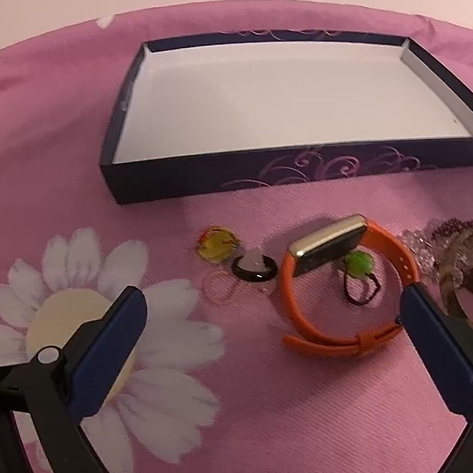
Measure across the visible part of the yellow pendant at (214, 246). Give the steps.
True size ≈ 2.0 cm
Edge pixels: (202, 258), (232, 232)
Size in pixels = √((232 - 202)² + (258 - 232)²) = 40 px
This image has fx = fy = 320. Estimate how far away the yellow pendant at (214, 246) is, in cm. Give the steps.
Distance = focal length · true size / size in pixels = 320 · 2.0 / 40 = 16.0 cm
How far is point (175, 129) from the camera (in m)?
0.220
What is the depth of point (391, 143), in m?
0.179
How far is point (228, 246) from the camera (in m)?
0.153
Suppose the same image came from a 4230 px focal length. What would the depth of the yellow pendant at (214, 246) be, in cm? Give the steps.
Distance = focal length · true size / size in pixels = 4230 · 2.0 / 40 = 211.5 cm
